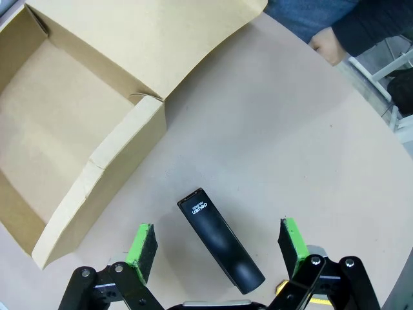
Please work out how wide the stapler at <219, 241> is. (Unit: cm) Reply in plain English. Maybe 2.9 centimetres.
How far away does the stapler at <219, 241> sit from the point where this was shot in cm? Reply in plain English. Approximately 21.1 centimetres.
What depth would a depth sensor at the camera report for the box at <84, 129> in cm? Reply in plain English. 25.1 centimetres, roughly.
